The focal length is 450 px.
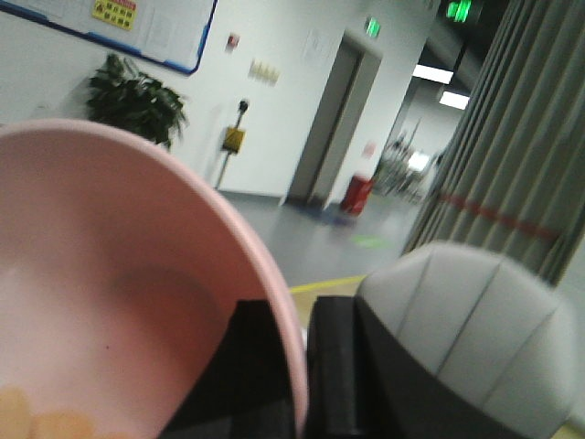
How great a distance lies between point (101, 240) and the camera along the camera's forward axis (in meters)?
0.145

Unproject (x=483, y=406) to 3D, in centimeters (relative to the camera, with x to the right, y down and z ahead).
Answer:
(40.6, 41.5, 95.4)

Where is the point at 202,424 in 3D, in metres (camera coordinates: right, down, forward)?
(-0.014, 0.036, 0.075)

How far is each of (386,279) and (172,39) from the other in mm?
2929

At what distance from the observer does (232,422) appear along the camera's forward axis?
76mm

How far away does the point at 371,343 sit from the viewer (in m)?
0.089

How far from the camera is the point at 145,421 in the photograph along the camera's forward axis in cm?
14.8

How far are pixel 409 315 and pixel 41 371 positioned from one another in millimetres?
999

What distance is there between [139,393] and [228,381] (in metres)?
0.081

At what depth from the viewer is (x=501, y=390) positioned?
3.062 feet

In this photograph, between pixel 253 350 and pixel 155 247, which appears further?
pixel 155 247

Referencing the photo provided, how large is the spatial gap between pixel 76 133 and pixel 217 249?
4.7 cm

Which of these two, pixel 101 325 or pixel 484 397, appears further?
pixel 484 397

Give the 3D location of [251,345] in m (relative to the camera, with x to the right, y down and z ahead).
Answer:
(-0.008, 0.028, 0.093)

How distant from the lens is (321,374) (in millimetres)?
87

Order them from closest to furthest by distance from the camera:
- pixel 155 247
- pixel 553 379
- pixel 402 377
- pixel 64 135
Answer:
1. pixel 402 377
2. pixel 64 135
3. pixel 155 247
4. pixel 553 379

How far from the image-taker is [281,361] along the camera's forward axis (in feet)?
0.289

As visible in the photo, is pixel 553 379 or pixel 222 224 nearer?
pixel 222 224

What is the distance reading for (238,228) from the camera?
9.7 centimetres

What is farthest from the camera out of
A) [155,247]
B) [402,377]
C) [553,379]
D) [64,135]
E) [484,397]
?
[484,397]

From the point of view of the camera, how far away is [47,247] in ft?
0.469

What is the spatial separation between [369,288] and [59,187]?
95.6 cm
